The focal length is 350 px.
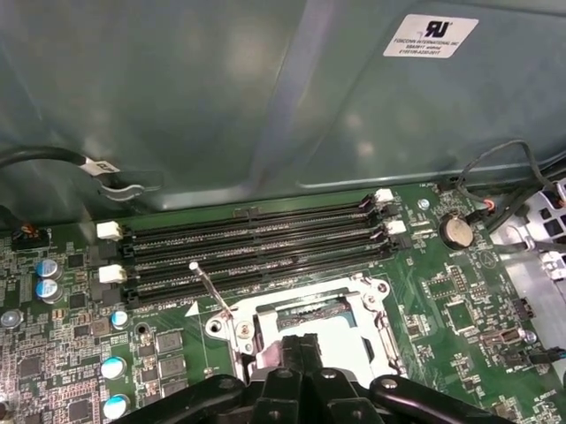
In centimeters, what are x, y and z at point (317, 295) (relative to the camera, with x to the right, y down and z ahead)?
(1.9, 4.2, 18.6)

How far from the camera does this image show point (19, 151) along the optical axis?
0.117 meters

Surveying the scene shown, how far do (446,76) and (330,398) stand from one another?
5.05 inches

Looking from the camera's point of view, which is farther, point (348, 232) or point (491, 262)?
point (491, 262)

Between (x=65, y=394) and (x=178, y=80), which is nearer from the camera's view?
(x=178, y=80)

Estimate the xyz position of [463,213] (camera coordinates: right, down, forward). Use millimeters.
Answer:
(125, -2, 239)

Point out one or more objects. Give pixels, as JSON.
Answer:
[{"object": "thin wire lever", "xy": [209, 283]}]

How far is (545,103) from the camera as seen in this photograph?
0.185 m

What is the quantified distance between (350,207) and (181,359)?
0.412ft

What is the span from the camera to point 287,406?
78 millimetres

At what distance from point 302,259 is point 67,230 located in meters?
0.119

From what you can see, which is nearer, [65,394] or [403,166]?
[65,394]

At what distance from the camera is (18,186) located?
0.136 meters

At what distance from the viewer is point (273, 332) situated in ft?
0.549

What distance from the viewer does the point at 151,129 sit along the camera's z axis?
0.133 m

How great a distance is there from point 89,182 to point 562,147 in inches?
12.24

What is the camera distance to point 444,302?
0.207 meters

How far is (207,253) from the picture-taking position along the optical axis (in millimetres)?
180
